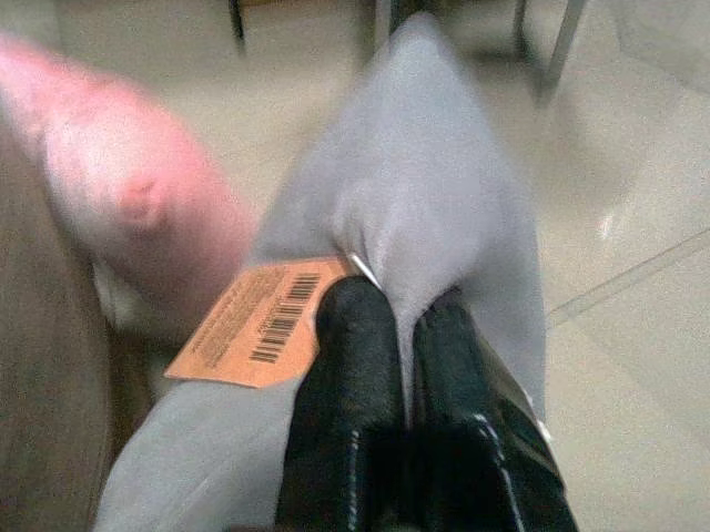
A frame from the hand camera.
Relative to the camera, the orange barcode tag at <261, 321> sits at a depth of 12.5 centimeters.
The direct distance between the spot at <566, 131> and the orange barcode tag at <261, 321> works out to 90.0 centimeters.
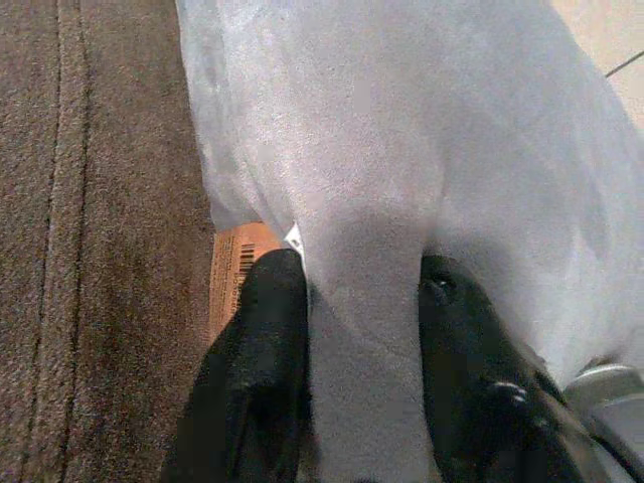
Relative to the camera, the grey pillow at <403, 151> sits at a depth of 9.1 centimeters.
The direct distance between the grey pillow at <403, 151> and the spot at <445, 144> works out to 1.2 centimeters.
